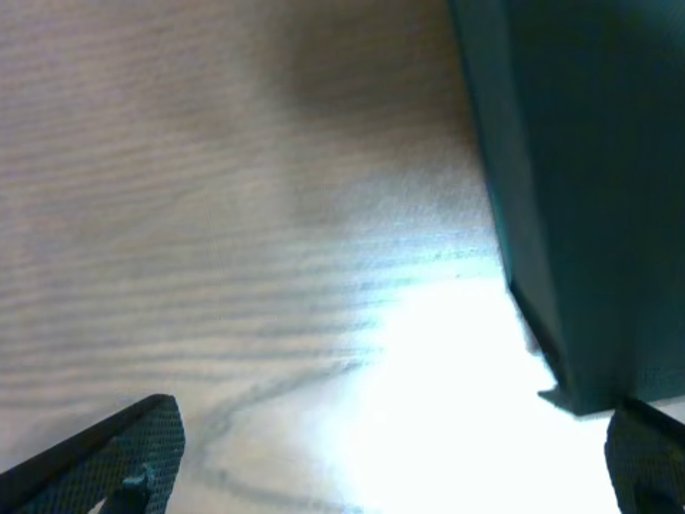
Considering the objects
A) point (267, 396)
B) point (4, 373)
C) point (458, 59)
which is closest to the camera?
point (458, 59)

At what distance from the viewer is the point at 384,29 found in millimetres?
158

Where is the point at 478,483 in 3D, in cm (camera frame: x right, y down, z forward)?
(5.8, 9.6, 19.1)

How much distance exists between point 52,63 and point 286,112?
3.53 inches

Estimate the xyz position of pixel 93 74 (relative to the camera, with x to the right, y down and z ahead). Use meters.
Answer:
(-0.091, -0.067, 0.180)

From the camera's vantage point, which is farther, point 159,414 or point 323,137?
point 323,137

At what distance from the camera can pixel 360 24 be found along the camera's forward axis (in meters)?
0.159

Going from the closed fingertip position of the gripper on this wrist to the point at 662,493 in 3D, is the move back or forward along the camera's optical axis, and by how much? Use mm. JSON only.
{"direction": "back", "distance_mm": 24}

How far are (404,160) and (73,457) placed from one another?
130 millimetres

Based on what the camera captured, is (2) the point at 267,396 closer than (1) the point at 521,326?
No

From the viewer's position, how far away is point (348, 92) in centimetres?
16.5

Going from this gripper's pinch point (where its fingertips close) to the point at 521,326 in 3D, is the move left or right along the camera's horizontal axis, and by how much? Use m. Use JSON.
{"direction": "right", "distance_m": 0.060}

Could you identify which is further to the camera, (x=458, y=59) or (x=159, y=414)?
(x=458, y=59)

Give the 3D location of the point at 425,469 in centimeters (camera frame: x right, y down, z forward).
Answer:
(3.6, 9.0, 19.4)

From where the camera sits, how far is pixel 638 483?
3.04 inches

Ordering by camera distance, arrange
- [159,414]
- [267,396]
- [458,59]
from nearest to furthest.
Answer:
[159,414], [458,59], [267,396]

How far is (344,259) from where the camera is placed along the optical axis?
179mm

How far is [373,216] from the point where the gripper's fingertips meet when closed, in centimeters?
9.3

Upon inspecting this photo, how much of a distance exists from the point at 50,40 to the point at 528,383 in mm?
222

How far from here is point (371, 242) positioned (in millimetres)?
176

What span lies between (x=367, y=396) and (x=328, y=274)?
0.054m

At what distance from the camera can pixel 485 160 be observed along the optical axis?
0.529ft

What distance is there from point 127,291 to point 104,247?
0.065 ft

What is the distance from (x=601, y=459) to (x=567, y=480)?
0.055 feet

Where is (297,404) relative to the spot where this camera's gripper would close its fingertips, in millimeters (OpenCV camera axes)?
(-27, 28, 103)

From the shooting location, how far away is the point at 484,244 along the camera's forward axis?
168mm

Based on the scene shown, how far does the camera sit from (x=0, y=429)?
0.747 ft
